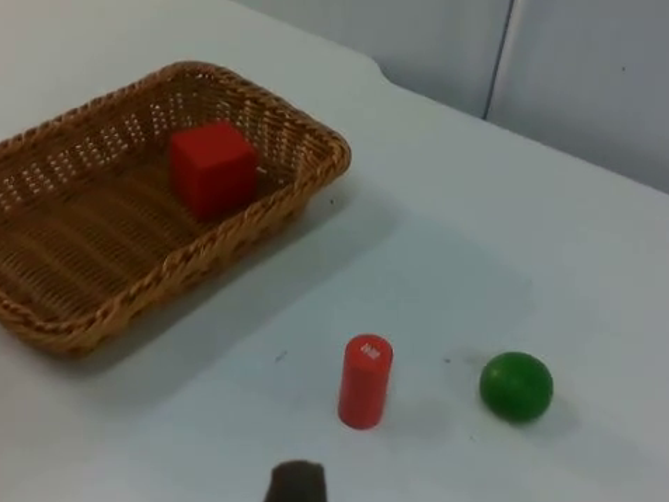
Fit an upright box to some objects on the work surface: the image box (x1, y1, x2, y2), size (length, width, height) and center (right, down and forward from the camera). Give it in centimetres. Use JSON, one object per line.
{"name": "red cylinder", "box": [338, 335, 393, 429], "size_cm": [2.8, 2.6, 6.2], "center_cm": [1.8, 8.6, 52.7]}
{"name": "green ball", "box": [480, 352, 553, 423], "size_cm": [3.9, 3.3, 4.0], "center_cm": [11.2, 9.3, 54.7]}

